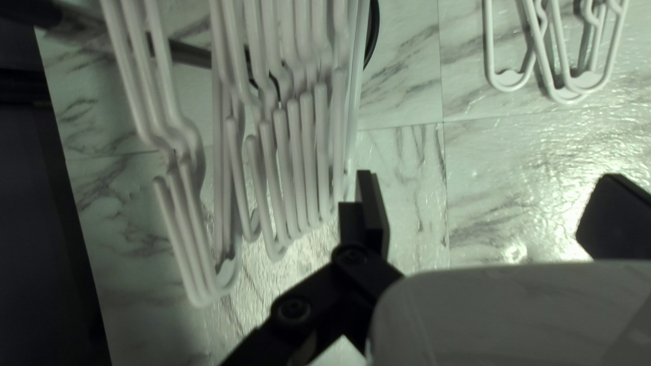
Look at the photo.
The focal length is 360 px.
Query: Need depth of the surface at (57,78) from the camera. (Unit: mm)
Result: around 453 mm
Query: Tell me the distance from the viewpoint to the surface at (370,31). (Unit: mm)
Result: around 372 mm
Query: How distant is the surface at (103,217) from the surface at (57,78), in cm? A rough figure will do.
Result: around 18 cm
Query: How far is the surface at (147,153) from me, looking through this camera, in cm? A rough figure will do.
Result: around 45 cm
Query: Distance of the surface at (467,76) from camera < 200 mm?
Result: no
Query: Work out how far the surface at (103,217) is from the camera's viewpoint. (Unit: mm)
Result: around 479 mm
